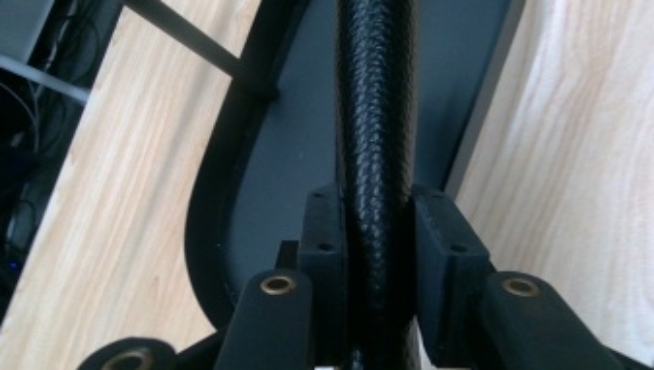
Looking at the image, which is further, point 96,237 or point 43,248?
point 43,248

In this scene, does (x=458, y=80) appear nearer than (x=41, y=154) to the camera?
Yes

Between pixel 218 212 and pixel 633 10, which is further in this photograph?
pixel 218 212

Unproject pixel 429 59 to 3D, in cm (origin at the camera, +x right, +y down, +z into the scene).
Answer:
(5.9, -7.3, 24.2)

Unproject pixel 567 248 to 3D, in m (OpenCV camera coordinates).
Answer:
(0.110, 0.029, 0.189)

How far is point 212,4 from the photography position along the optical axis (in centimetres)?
35.2

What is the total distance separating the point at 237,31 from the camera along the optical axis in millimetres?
329

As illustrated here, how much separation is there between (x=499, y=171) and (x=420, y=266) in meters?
0.142

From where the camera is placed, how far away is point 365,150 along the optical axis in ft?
0.329

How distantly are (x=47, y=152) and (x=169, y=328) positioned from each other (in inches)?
58.25

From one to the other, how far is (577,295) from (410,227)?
0.431 feet

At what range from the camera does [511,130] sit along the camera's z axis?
0.698ft

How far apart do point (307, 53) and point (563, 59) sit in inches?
6.09

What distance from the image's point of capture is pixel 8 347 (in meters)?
0.380

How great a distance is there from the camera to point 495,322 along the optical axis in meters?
0.065

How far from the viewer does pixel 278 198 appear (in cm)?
27.1

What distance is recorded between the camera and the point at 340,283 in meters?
0.078
